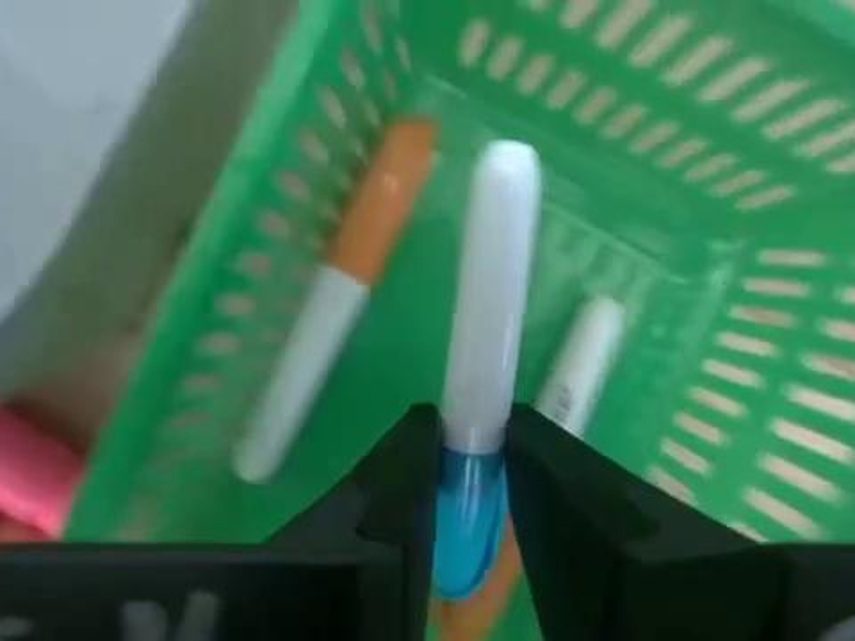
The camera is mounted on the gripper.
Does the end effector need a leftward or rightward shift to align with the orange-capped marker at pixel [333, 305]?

The orange-capped marker at pixel [333, 305] is positioned to the gripper's left.

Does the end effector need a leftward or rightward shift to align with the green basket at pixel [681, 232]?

The green basket at pixel [681, 232] is positioned to the gripper's right.

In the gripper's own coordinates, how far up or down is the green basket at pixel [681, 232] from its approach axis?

The up/down offset of the green basket at pixel [681, 232] from the tool axis, in the gripper frame, is 2.9cm up.

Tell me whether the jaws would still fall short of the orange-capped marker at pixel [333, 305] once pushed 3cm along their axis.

No

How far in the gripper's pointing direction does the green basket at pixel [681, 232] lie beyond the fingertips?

The approach depth from the fingertips to the green basket at pixel [681, 232] is about 3.7cm.

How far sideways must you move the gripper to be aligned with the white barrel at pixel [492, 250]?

The horizontal offset in the image from the tool tip to the white barrel at pixel [492, 250] is 0.1cm right.

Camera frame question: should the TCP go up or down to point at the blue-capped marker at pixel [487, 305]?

For pointing at the blue-capped marker at pixel [487, 305], the required shift in the wrist image is up.

